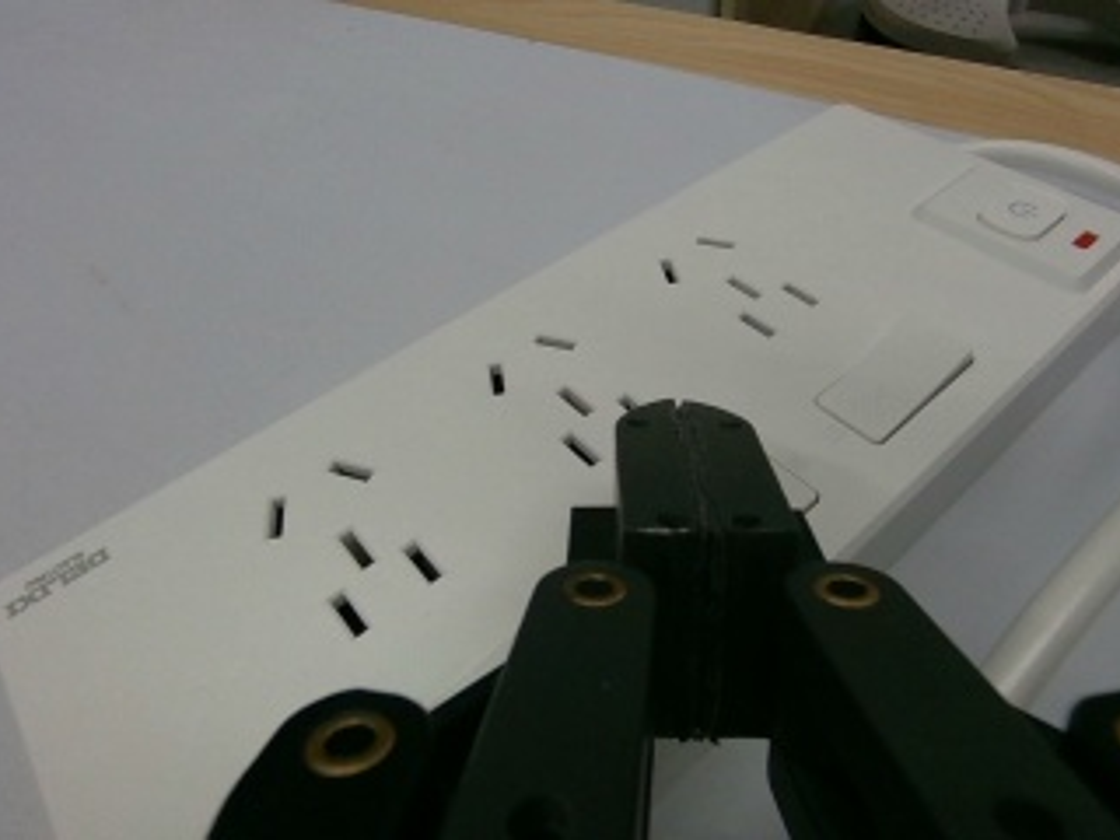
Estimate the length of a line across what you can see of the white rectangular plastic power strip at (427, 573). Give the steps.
Physical span ~ 20.9 cm
Endpoints: (44, 786), (1095, 205)
Span in pixels = sqrt((1095 - 44)**2 + (786 - 205)**2) = 1201 px
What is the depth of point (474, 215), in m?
0.216
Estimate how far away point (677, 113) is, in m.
0.246
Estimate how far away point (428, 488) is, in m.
0.123
